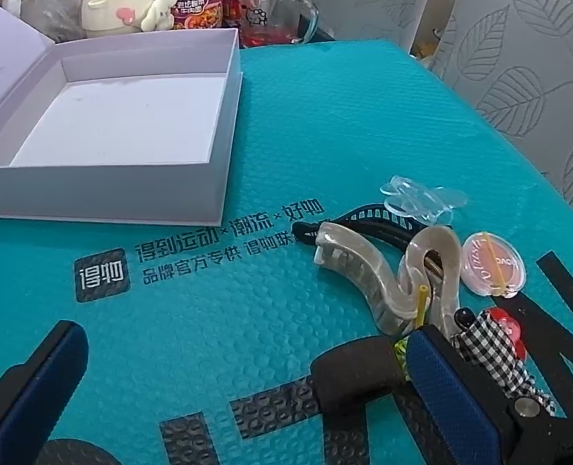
Q: What is the distance between the camera and the spot at pixel (x=29, y=102) in centimetres?
A: about 31.4 centimeters
Q: how far between the spot at pixel (x=468, y=264) and the spot at pixel (x=415, y=255)
Give it in centimetres.
A: about 5.6 centimeters
Q: Could you estimate how far the spot at pixel (x=474, y=40) is from the camera in centimetres?
A: about 45.9 centimeters
Q: Compare the spot at pixel (x=415, y=255) with the spot at pixel (x=361, y=231): which one is closer to the camera?
A: the spot at pixel (x=415, y=255)
Q: Say which is nearer to the lens: the spot at pixel (x=355, y=193) or the spot at pixel (x=43, y=188).
A: the spot at pixel (x=43, y=188)
Q: Checking: how far is the spot at pixel (x=29, y=102) from the spot at pixel (x=474, y=40) in centimetres?
A: about 57.8 centimeters
